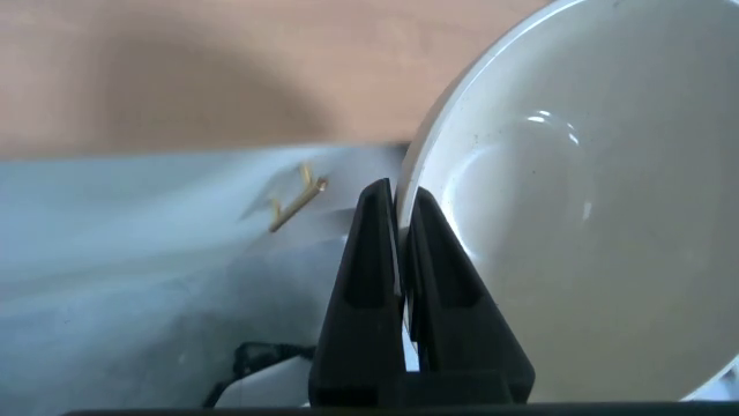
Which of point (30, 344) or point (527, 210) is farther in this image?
point (30, 344)

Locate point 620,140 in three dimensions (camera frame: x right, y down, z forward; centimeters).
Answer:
(10.3, -2.9, 15.1)

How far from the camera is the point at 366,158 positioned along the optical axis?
0.339m

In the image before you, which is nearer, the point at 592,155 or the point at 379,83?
the point at 592,155

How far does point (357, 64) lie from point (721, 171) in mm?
211

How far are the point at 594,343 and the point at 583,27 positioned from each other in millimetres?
117

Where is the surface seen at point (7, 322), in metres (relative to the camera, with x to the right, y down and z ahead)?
(-0.667, 0.207, 0.681)

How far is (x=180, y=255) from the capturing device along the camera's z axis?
0.556 m

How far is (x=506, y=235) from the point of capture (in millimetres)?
161

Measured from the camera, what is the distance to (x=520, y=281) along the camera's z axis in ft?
0.528

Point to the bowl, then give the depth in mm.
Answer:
[567, 198], 161 mm

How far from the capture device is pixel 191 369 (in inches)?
32.37

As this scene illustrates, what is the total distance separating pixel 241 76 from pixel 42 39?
87mm

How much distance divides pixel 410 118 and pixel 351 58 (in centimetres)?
6.0

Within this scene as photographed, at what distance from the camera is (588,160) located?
157 mm

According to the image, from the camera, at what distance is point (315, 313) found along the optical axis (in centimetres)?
101.0

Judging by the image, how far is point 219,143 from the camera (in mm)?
195

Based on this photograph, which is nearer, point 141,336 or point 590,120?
point 590,120
